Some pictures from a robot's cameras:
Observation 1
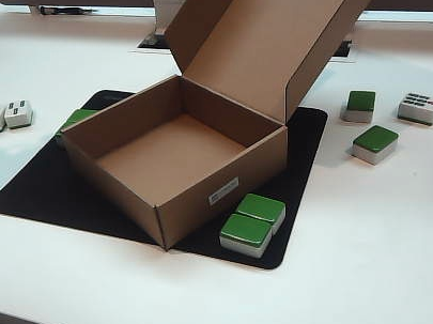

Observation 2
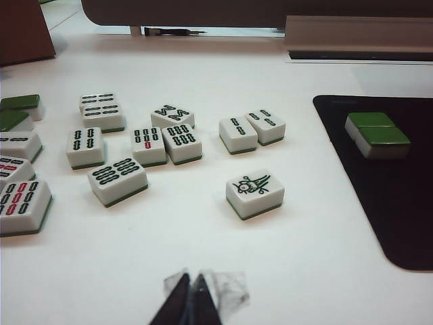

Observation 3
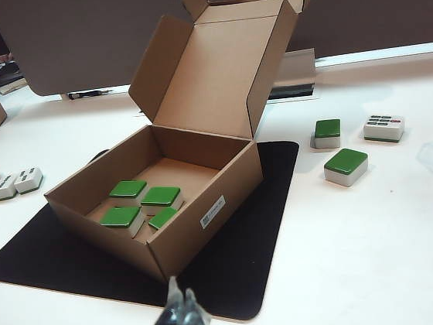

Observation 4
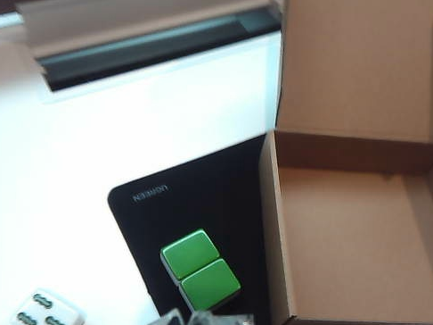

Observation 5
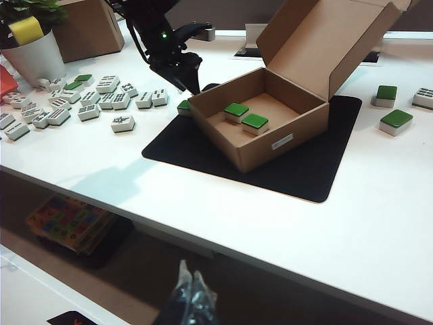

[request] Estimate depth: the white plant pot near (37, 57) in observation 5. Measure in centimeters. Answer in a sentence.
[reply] Along the camera's viewing axis, the white plant pot near (37, 57) in observation 5 is 89.0 cm out.
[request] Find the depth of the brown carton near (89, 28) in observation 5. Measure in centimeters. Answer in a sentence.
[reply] From the look of it, the brown carton near (89, 28) in observation 5 is 100.3 cm from the camera.
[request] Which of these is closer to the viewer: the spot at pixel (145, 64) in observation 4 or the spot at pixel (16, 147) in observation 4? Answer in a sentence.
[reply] Measured from the camera, the closer of the spot at pixel (145, 64) in observation 4 and the spot at pixel (16, 147) in observation 4 is the spot at pixel (16, 147) in observation 4.
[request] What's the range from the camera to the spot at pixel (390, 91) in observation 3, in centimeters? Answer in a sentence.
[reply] The image puts the spot at pixel (390, 91) in observation 3 at a depth of 58.0 cm.
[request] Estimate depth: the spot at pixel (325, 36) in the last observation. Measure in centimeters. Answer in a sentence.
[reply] The z-distance from the camera to the spot at pixel (325, 36) in the last observation is 58.5 cm.
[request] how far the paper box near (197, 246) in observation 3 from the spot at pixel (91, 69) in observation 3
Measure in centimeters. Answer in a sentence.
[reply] The 3D distance between the paper box near (197, 246) in observation 3 and the spot at pixel (91, 69) in observation 3 comes to 68.8 cm.
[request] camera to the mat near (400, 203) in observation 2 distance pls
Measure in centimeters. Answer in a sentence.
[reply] From the lens, the mat near (400, 203) in observation 2 is about 28.3 cm away.
